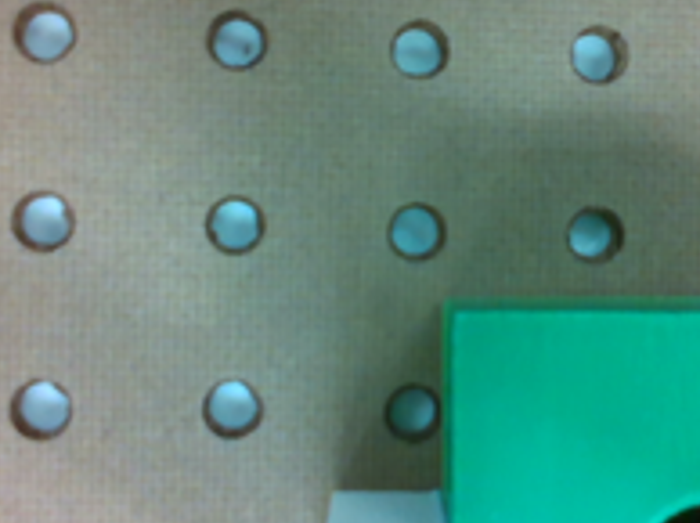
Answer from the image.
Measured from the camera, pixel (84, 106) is 15.1 centimeters away.
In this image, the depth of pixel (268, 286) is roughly 15.3 centimeters.
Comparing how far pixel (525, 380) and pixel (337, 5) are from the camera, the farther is pixel (337, 5).
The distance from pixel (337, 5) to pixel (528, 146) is 3.3 centimeters.
